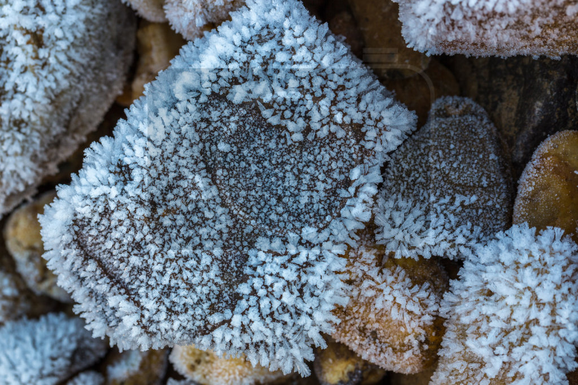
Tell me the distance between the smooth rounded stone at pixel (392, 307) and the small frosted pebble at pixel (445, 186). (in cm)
About 2.0 centimeters
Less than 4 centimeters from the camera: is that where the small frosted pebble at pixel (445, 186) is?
No
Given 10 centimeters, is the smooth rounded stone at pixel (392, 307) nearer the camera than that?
Yes
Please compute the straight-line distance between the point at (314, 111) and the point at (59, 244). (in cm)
About 4.1 centimeters
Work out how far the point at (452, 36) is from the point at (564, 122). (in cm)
About 2.3 centimeters
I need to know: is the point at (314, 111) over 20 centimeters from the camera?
No
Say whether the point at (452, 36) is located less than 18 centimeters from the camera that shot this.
Yes
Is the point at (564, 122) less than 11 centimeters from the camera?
Yes
